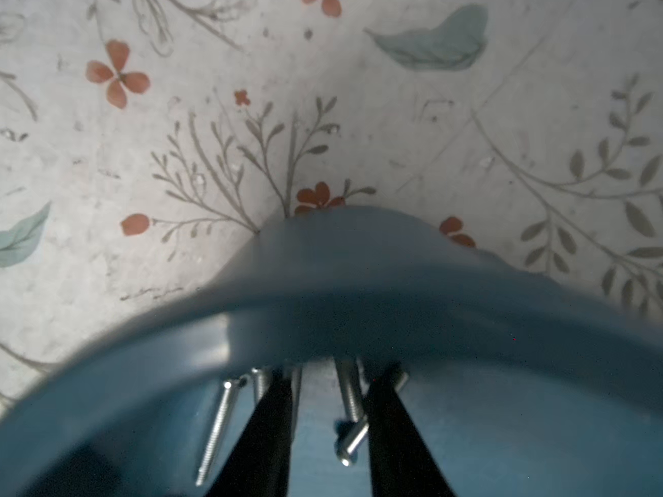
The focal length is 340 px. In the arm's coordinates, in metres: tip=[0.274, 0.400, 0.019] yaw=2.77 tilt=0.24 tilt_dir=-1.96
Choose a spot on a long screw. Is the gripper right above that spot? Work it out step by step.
Long screw: pixel (350, 441)
Going straight down, the gripper lands at: (338, 384)
Gap right in the picture ≈ 0.004 m
Gap up in the picture ≈ -0.018 m
Picture right, in the arm's axes = (cos(yaw), sin(yaw)) = (cos(2.77), sin(2.77)) = (-0.932, 0.363)
Picture up, in the arm's axes = (-sin(yaw), cos(yaw)) = (-0.363, -0.932)
Move = gap right × picture right + gap up × picture up = 0.004 × (-0.932, 0.363) + (-0.018) × (-0.363, -0.932) = (0.003, 0.018) m
Target = tip + move = (0.274, 0.400) + (0.003, 0.018) = (0.277, 0.418) m
Length of the move = √(0.003² + 0.018²) = 0.018 m
Lined up (within 0.02 m)? 0.018 < 0.02, so yes
